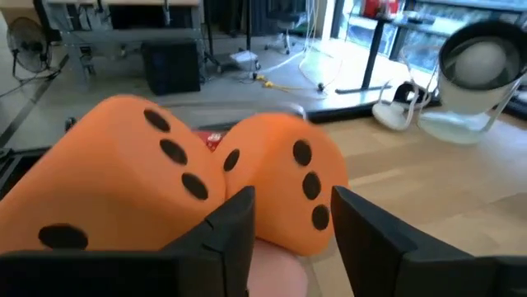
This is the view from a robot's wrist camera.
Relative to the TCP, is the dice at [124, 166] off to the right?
No
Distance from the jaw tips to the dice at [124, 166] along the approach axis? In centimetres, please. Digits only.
1.0
